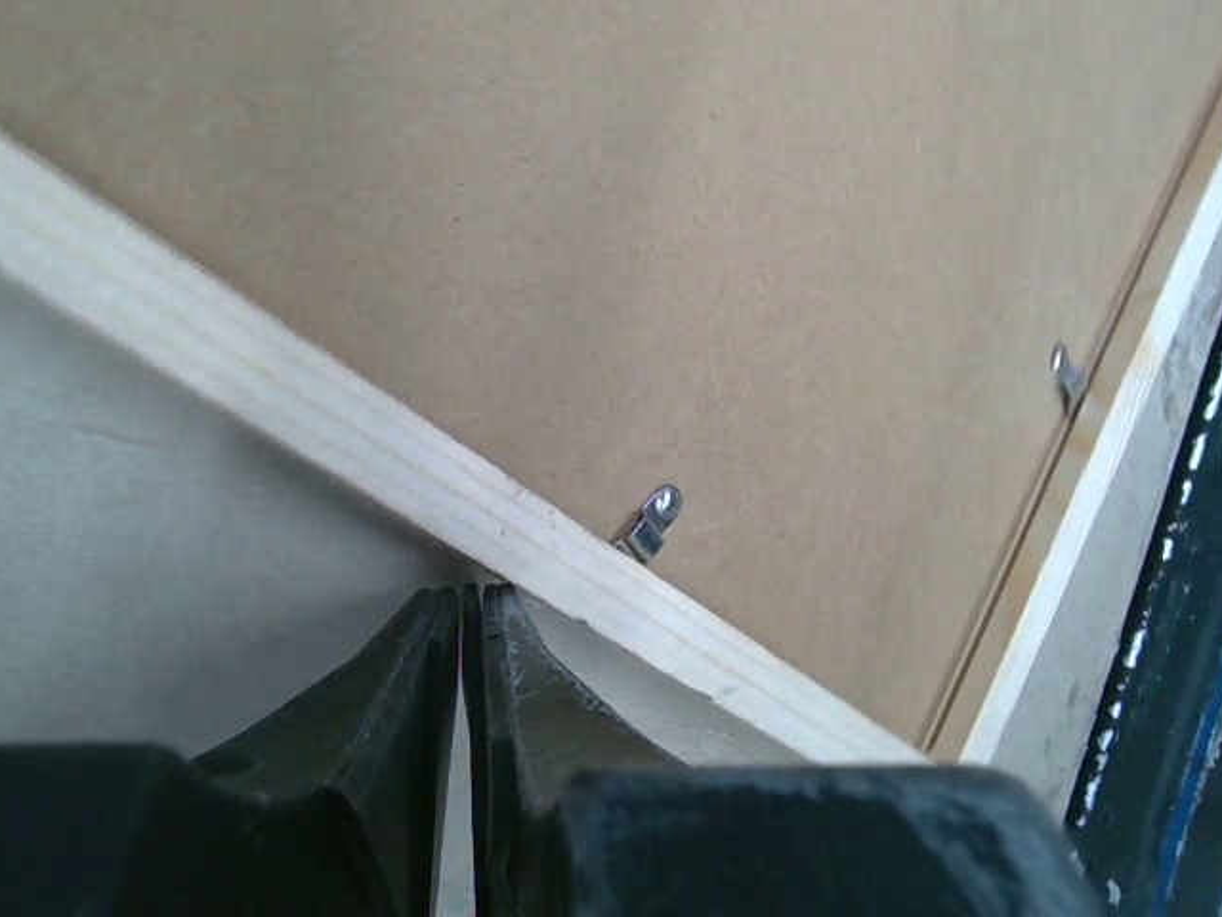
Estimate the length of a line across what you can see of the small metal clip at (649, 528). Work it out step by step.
True size ≈ 1.7 cm
Endpoints: (628, 555), (679, 493)
Size in pixels = √((679 - 628)² + (555 - 493)²) = 80 px
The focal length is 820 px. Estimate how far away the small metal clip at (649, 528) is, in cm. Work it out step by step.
Depth = focal length × true size / size in pixels = 820 × 1.7 / 80 = 17.4 cm
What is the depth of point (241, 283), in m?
0.125
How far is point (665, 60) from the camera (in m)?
0.153
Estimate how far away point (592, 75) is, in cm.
14.7
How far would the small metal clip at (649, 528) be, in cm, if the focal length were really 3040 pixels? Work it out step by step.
Depth = focal length × true size / size in pixels = 3040 × 1.7 / 80 = 64.6 cm
